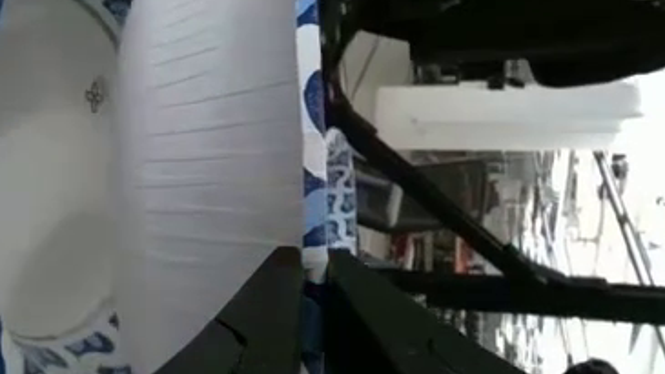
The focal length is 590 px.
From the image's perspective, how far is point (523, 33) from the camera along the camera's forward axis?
0.549m

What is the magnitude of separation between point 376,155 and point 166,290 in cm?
51.3

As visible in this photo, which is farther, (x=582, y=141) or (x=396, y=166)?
(x=582, y=141)

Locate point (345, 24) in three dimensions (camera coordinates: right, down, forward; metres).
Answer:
(0.012, -0.163, 0.596)

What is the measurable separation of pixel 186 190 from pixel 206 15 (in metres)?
0.038

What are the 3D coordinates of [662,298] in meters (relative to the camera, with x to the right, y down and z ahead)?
(0.335, 0.114, 0.645)

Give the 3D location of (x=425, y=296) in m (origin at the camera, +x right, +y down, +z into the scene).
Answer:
(0.106, 0.127, 0.705)

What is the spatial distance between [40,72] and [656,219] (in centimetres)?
488.3

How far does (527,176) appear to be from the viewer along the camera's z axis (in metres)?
4.716

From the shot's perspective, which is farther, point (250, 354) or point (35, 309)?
point (35, 309)

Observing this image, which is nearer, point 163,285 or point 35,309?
point 163,285

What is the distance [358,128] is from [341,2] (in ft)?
0.415

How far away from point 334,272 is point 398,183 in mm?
549

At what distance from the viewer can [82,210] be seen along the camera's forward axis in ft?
0.745

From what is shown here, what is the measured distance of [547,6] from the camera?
0.535 meters

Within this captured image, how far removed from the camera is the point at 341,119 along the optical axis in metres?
0.608

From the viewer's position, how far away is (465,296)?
0.697 meters

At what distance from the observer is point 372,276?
93mm

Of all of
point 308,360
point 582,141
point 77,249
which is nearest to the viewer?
point 308,360

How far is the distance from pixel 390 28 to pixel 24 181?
0.450 m

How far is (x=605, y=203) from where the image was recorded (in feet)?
15.007

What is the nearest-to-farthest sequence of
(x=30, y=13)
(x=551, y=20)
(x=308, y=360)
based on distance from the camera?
(x=308, y=360) → (x=30, y=13) → (x=551, y=20)

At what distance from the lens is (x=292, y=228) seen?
0.103 m
